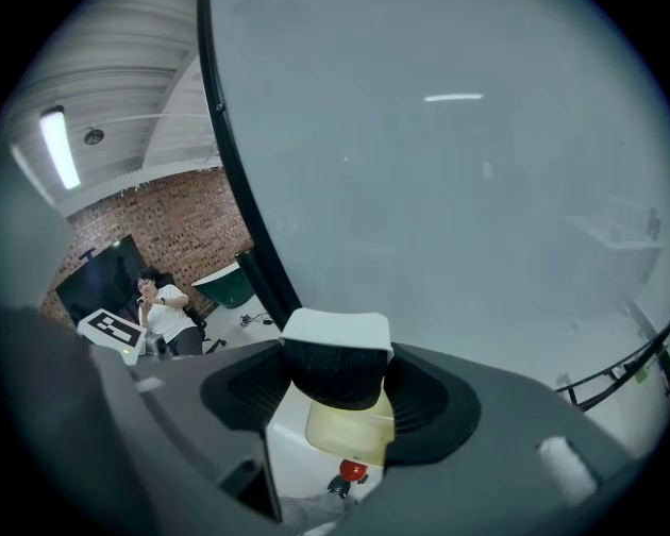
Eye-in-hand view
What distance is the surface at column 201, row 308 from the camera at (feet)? 7.0 ft.
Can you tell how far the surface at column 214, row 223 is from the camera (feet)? 8.1 ft.
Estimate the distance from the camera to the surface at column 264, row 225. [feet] 0.4 ft.
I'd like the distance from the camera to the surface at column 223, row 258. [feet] 8.5 ft.
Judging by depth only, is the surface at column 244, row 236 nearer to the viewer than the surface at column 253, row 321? No.
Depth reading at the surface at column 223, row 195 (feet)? 8.6 ft.
